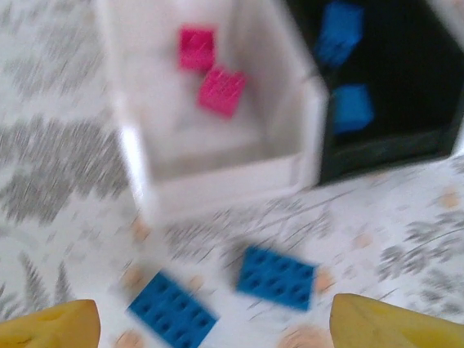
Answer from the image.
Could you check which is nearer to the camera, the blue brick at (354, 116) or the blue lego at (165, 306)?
The blue lego
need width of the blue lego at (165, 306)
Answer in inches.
About 1.1 in
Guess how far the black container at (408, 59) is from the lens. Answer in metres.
About 0.255 m
